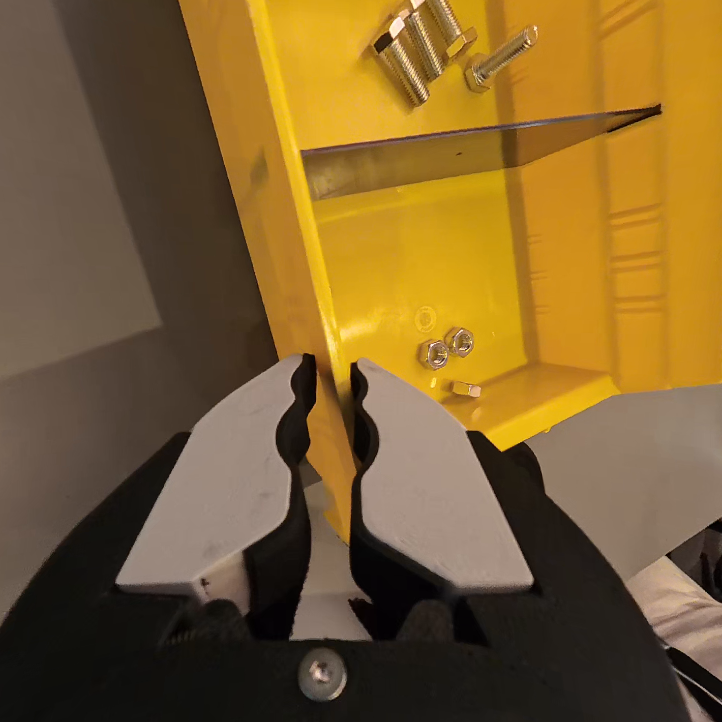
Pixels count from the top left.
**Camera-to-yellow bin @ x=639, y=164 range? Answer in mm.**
223

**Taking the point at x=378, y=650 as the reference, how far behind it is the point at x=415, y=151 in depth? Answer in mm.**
117

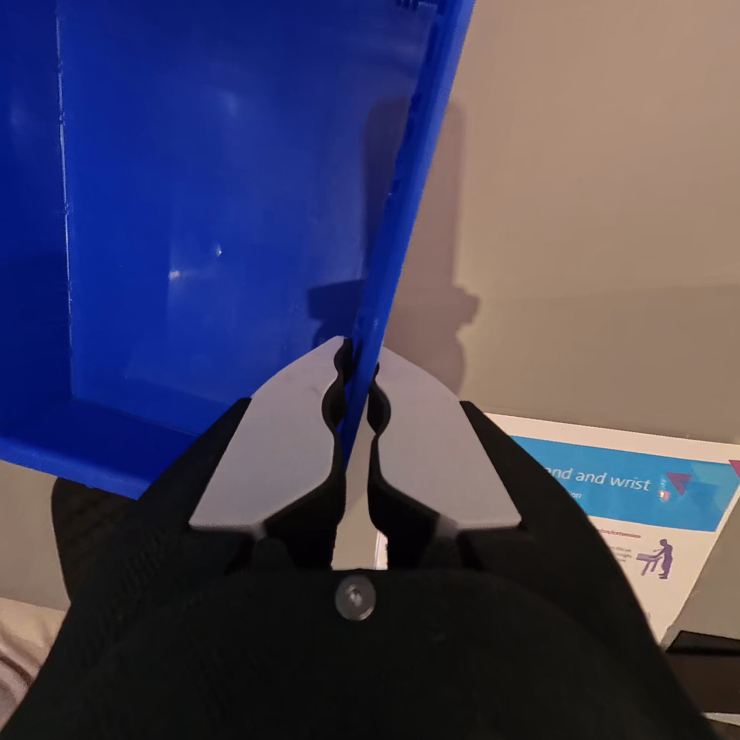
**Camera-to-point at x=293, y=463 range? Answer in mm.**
77

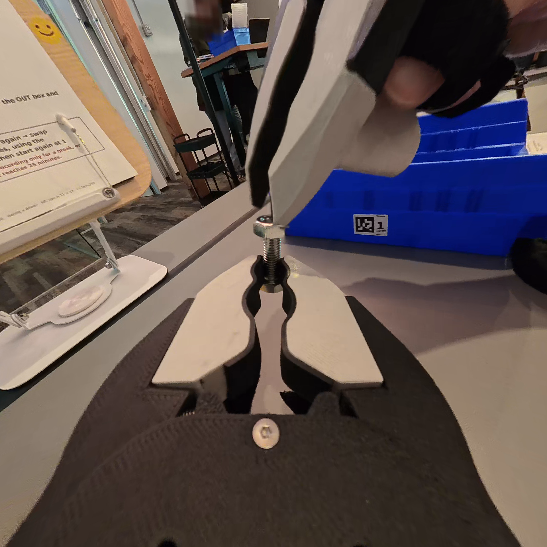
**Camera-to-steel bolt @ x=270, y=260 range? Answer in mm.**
124

